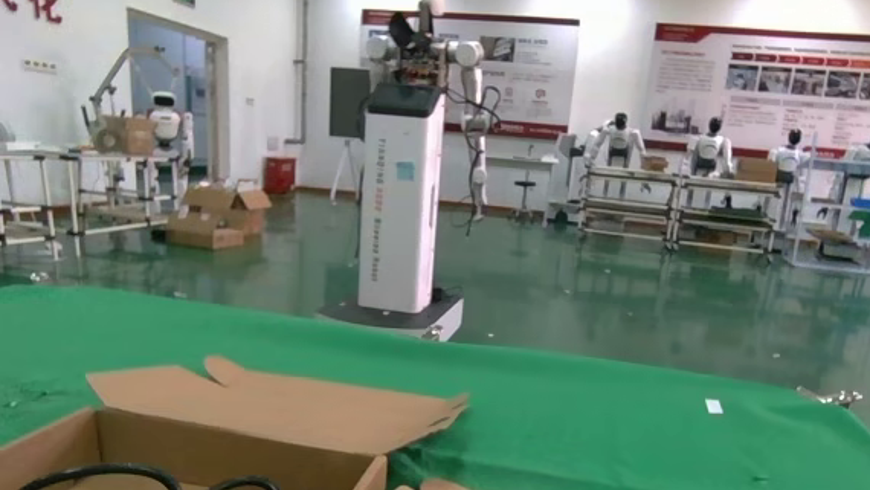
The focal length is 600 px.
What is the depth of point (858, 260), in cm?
547.0
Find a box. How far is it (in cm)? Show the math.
Pixel: (751, 170)
Endpoints: (738, 168), (776, 172)
Size in pixels = √((776 − 738)² + (172 − 168)²) = 38 px
True size ≈ 33.9 cm
Depth = focal length × true size / size in pixels = 600 × 33.9 / 38 = 535.3 cm
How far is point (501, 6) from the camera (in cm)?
616.7
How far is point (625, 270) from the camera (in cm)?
487.3
